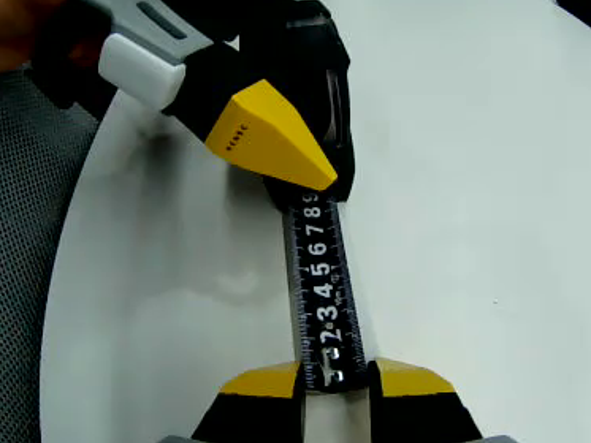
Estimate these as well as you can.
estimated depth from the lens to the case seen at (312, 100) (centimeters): 12.7
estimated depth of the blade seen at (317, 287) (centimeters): 13.4
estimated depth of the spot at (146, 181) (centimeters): 20.1
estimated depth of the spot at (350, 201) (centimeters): 16.9
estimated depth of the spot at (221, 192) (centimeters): 18.5
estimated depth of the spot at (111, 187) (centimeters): 20.3
